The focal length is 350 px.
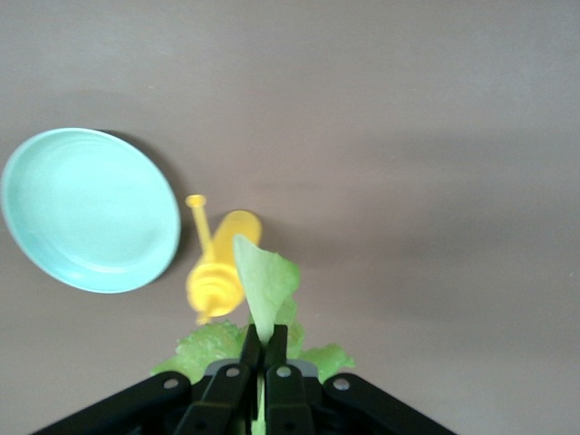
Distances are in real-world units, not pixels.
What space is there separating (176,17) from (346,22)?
0.169 meters

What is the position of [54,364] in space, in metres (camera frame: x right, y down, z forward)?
(-0.347, 0.213, 0.508)

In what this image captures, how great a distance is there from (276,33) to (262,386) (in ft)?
1.078

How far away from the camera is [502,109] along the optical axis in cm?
36.7

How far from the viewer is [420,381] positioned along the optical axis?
1.633ft

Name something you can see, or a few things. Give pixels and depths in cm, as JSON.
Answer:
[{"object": "leaf", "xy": [265, 285], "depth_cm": 15.4}]

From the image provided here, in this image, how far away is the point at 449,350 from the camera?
18.78 inches

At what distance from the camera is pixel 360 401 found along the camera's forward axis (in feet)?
0.332

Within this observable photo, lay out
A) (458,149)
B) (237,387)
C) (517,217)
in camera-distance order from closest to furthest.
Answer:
(237,387) → (458,149) → (517,217)

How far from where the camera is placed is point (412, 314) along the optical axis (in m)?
0.457

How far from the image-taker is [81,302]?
469mm

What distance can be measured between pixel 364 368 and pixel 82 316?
0.398 metres

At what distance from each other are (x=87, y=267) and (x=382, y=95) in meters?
0.405

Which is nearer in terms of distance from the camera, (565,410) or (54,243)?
(54,243)

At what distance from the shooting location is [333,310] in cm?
45.8

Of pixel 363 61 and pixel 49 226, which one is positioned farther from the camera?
pixel 49 226

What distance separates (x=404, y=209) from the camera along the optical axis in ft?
1.338

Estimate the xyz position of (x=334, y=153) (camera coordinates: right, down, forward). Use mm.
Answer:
(47, -72, 388)
